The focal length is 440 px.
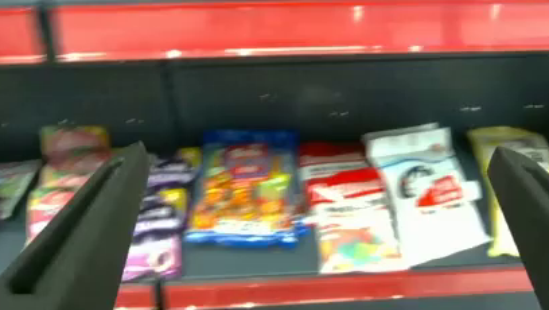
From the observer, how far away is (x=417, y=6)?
342mm

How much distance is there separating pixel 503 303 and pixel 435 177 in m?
0.50

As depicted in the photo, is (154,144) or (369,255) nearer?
(369,255)

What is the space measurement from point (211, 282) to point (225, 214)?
102 millimetres

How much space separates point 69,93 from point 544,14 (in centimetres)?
68.3

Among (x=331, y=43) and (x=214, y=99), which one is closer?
(x=331, y=43)

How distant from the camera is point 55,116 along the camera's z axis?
30.62 inches

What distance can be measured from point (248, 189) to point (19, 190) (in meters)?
0.39

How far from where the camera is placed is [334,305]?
99.0 cm

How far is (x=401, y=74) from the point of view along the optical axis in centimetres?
74.2

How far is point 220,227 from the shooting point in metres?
0.65

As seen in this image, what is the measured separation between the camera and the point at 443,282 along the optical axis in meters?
0.64

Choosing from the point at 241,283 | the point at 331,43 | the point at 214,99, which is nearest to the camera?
the point at 331,43

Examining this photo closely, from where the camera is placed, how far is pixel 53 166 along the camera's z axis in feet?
2.56

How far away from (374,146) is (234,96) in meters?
0.25

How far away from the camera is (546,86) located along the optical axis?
770mm

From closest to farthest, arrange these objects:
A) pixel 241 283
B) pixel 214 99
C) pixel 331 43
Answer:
1. pixel 331 43
2. pixel 241 283
3. pixel 214 99

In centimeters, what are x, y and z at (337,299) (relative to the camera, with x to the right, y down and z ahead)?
(9.2, 21.3, 63.5)

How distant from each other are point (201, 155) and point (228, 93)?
0.385ft

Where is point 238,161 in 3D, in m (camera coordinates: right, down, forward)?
(-0.059, 0.011, 0.746)

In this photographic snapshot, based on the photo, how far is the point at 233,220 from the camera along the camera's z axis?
662mm

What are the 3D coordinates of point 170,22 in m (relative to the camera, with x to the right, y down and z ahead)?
(-0.078, -0.100, 0.342)
